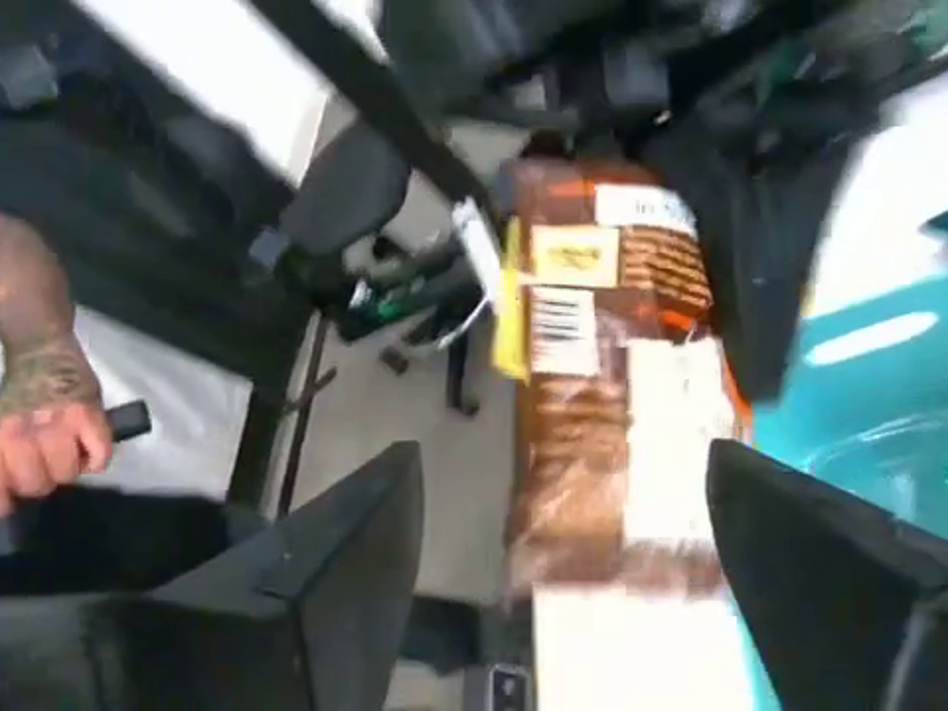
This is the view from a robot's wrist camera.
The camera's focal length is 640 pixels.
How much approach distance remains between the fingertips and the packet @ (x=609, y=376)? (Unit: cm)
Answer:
Around 4.3 cm to go.
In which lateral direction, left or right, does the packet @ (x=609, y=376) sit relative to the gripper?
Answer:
My answer: right.
